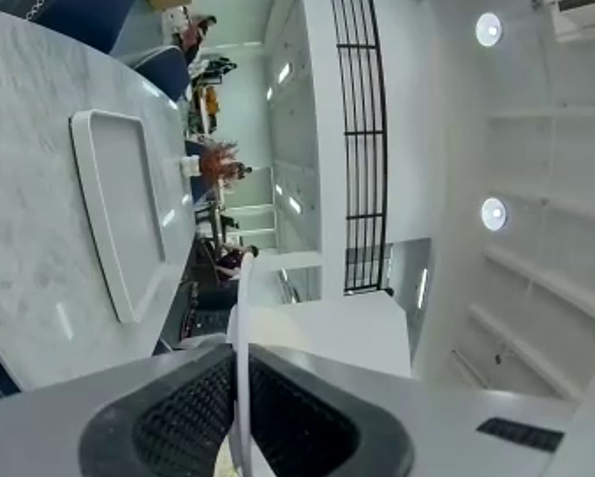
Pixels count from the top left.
Looking at pixel 411,206 and pixel 331,351, the one further back is pixel 411,206.
From the camera, pixel 379,44 is more distant than pixel 139,138 by 10.8 ft.
Pixel 442,44 sits 12.7 ft from the camera.
